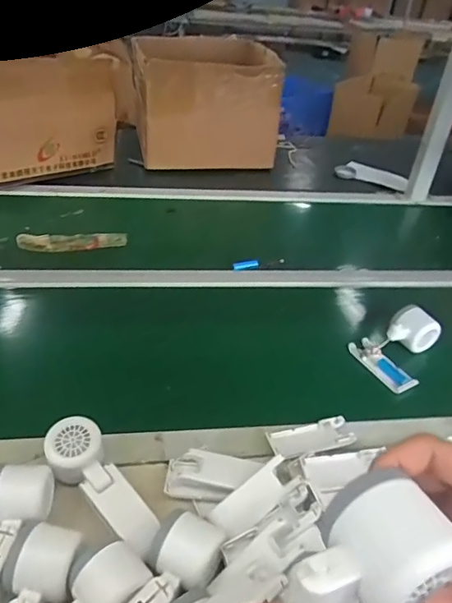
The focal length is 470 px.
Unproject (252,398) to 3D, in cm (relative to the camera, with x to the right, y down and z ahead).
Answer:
(4.1, 15.0, 73.1)

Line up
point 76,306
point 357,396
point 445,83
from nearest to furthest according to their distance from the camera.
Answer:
1. point 357,396
2. point 76,306
3. point 445,83

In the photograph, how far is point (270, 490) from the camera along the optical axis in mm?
486

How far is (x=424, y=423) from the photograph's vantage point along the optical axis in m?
0.61

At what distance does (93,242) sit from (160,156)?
14.73 inches

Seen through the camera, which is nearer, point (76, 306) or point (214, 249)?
point (76, 306)

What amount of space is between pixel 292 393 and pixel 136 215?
0.59 metres

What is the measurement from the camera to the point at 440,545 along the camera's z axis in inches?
8.88

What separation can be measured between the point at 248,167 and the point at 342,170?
268 mm

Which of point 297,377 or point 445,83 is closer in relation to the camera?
point 297,377

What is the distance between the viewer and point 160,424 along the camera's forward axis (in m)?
0.76

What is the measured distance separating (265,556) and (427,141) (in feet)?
3.23

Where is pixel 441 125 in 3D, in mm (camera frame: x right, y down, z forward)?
(480, -392, 1051)

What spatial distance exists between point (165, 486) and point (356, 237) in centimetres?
105.4

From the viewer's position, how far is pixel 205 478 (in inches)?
19.57

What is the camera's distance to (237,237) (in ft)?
3.78

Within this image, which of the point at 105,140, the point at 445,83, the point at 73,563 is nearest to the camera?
the point at 73,563

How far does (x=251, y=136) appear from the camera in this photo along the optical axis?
120.6cm

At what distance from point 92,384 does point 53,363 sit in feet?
0.23

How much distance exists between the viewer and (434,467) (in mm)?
259

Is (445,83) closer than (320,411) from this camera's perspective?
No

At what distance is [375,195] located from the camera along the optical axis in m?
1.20

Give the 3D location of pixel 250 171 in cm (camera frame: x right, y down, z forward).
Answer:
(6.4, -34.6, 125.5)
